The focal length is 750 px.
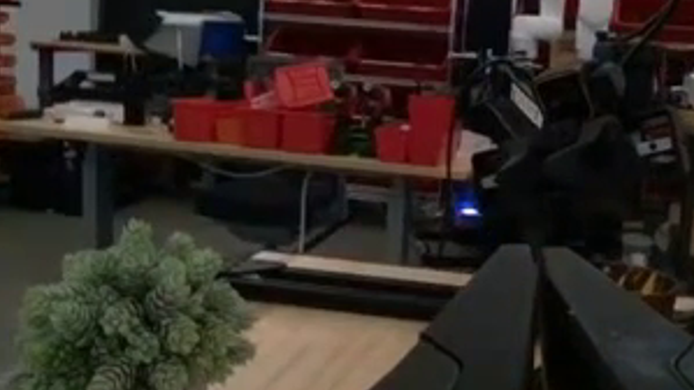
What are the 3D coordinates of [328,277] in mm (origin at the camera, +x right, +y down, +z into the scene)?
(-17, 93, 879)

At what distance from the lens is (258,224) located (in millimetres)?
3255

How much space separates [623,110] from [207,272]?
34.2cm

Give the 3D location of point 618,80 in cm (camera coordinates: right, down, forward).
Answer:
(22.7, -9.6, 59.9)

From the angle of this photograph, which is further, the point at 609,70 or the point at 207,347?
the point at 609,70

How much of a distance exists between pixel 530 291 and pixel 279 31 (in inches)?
143.08

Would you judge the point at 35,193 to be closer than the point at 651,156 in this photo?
No

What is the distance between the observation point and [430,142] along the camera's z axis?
228.3 centimetres

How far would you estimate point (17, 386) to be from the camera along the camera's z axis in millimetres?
494

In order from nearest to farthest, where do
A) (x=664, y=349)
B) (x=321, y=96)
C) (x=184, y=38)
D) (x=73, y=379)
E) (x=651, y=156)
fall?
(x=664, y=349), (x=73, y=379), (x=651, y=156), (x=321, y=96), (x=184, y=38)

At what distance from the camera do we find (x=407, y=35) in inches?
137.24

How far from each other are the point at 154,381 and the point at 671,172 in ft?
1.275

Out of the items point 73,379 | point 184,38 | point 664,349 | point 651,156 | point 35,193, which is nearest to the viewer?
point 664,349

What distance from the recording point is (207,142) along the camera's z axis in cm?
252.4

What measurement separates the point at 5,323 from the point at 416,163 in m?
1.680

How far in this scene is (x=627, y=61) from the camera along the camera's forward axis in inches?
24.42

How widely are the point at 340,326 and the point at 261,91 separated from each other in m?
1.889

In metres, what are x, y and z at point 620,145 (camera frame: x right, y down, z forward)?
(0.208, -0.037, 0.545)

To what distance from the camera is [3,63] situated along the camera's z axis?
470.2 cm

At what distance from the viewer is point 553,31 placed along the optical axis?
2093 millimetres

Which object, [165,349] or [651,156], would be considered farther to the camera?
[651,156]

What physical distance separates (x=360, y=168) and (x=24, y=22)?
3363mm

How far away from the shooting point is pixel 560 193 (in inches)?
21.46
